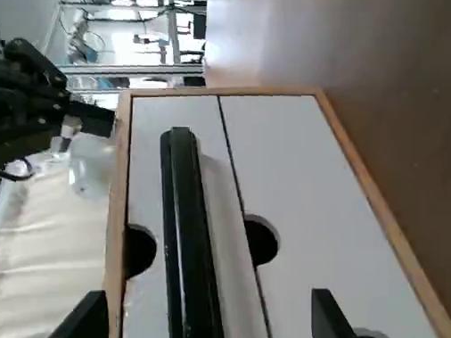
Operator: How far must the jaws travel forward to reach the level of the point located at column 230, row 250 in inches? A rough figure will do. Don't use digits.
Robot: Three inches
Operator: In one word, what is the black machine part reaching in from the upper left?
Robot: Robot
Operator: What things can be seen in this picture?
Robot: White panels with wooden edging, a black bar, gripper fingers, a robot arm, pale cloth
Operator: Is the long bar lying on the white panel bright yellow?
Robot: No, it's black.
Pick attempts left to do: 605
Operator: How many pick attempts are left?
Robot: 605 pick attempts
